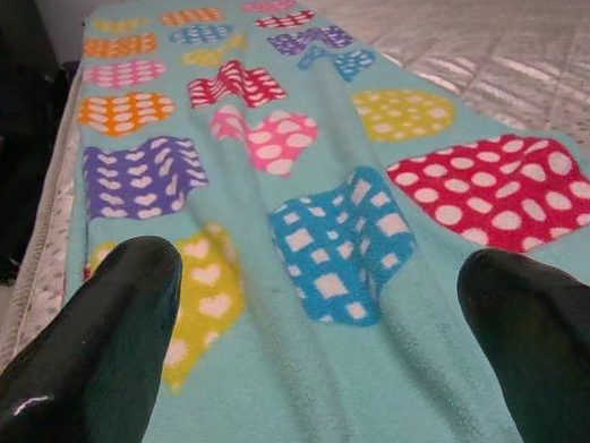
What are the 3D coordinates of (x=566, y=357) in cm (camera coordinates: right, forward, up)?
(4.1, 6.8, -2.0)

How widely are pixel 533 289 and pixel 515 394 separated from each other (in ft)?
0.065

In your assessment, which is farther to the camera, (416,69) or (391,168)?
(416,69)

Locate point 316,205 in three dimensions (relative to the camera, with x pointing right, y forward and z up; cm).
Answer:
(1.7, 36.6, 1.2)

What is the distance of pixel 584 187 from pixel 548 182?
0.029 meters

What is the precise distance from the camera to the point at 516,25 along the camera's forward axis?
783 mm

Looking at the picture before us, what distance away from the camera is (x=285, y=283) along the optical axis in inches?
11.51

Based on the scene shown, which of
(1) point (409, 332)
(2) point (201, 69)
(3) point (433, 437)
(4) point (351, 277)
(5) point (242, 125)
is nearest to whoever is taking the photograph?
(3) point (433, 437)

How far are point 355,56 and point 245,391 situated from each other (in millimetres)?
585

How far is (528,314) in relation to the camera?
78 mm

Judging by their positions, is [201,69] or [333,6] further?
[333,6]

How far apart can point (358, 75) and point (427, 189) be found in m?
0.301

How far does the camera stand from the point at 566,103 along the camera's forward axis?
51.5 centimetres

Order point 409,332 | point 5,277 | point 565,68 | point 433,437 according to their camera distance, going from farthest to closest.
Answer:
1. point 5,277
2. point 565,68
3. point 409,332
4. point 433,437

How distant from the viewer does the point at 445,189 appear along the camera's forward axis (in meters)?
0.375

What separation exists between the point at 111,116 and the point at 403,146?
359mm

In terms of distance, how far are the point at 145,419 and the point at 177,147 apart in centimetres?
41.9

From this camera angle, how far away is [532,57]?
0.647m

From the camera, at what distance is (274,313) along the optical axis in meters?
0.271

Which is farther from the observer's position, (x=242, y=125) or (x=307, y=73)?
(x=307, y=73)

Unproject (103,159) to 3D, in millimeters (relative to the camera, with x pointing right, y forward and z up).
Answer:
(-194, 465, 63)

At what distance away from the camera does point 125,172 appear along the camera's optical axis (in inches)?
17.36

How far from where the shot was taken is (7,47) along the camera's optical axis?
0.940 m
